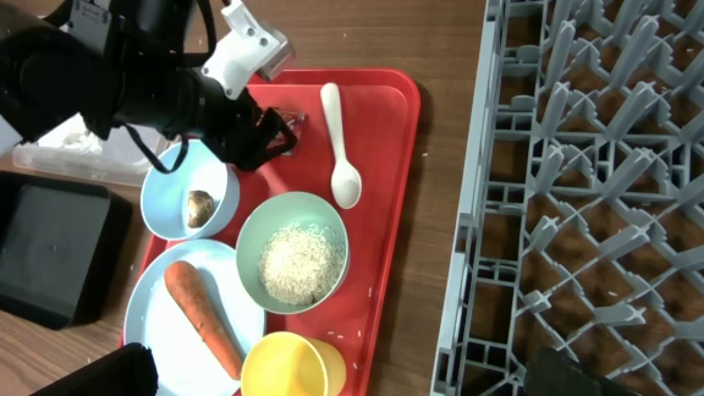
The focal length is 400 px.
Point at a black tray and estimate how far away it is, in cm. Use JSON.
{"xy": [42, 245], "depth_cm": 56.4}
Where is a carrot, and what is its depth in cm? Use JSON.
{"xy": [183, 276], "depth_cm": 42.7}
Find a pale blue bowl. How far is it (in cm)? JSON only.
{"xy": [204, 175], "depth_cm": 46.9}
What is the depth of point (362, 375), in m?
0.362
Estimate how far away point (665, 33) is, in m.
0.354
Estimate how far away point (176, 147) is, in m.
0.454
